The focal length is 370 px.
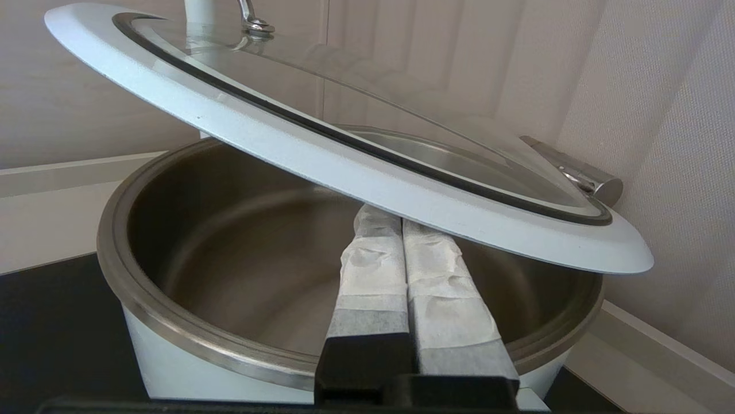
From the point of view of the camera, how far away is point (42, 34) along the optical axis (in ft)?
1.41

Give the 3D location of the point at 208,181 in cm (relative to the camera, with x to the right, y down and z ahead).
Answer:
(-14.7, -2.5, 33.4)

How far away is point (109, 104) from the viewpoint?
493mm

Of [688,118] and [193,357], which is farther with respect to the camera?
[688,118]

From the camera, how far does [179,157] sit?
300mm

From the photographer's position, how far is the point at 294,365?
0.442 feet

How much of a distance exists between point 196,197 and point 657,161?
397mm

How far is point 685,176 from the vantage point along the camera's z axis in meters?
0.29

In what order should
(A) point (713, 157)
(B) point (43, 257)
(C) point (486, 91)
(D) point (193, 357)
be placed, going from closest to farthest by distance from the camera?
(D) point (193, 357)
(A) point (713, 157)
(B) point (43, 257)
(C) point (486, 91)

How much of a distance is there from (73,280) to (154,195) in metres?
0.12

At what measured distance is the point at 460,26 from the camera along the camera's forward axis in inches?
17.20

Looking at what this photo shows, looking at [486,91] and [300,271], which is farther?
[486,91]

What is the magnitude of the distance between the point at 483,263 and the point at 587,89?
0.621ft

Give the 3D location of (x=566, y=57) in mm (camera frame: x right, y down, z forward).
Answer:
(189, -146, 350)

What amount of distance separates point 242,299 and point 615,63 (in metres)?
0.38

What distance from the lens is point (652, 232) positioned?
31.7 cm

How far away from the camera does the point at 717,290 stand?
291mm
